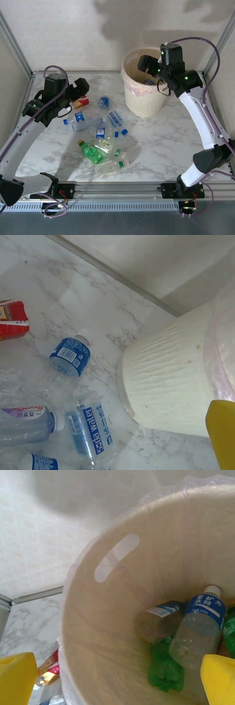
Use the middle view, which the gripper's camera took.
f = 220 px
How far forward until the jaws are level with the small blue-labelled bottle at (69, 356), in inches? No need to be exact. 9 in forward.
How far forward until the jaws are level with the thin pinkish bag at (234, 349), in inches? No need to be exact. 6 in forward.
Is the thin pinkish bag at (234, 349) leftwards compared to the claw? Nope.
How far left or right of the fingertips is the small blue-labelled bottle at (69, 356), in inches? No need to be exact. My estimate is 2 in to the left.
